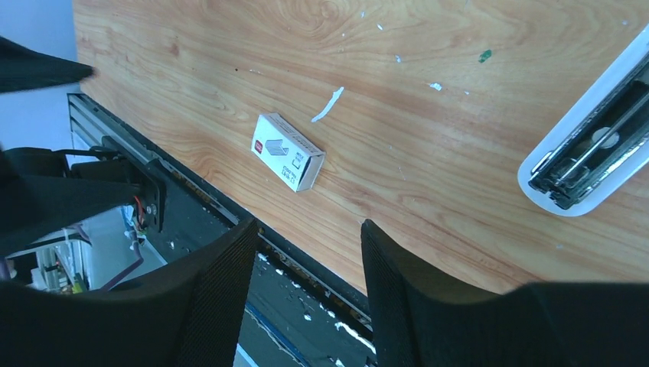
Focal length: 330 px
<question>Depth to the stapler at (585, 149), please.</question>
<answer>It's 11.0 cm away.</answer>
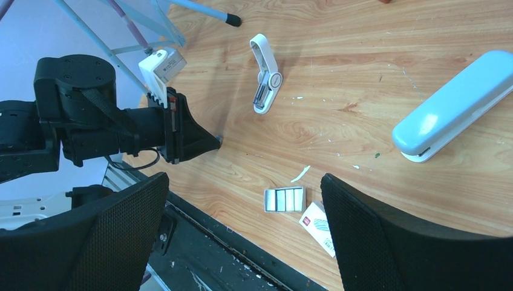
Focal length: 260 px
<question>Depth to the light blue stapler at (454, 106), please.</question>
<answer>It's 20.3 cm away.</answer>
